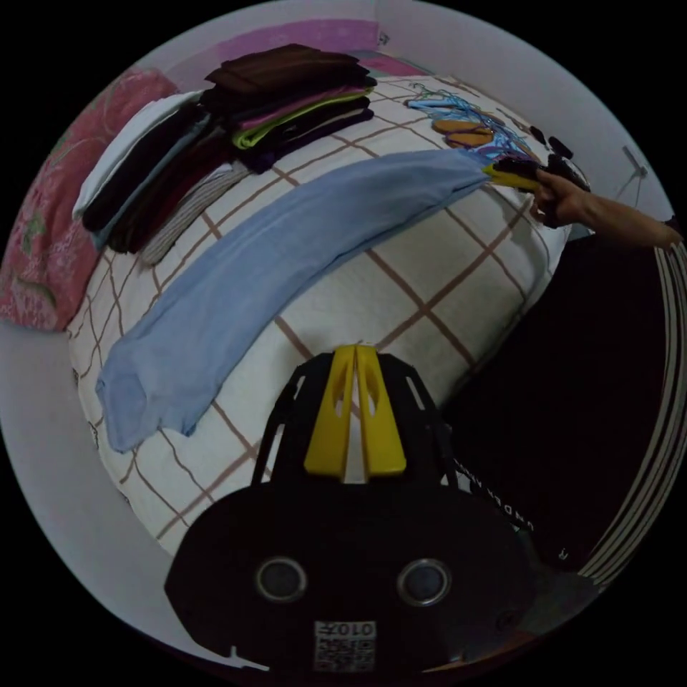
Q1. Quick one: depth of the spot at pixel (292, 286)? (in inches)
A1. 12.8 inches

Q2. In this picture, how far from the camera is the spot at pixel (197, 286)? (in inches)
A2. 13.1 inches

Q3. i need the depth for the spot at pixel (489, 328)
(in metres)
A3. 0.321 metres

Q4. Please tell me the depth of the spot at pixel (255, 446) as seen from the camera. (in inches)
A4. 12.5 inches

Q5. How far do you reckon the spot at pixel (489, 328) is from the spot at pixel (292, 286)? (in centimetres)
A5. 36.7 centimetres

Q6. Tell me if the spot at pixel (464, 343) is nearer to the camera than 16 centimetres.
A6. nope

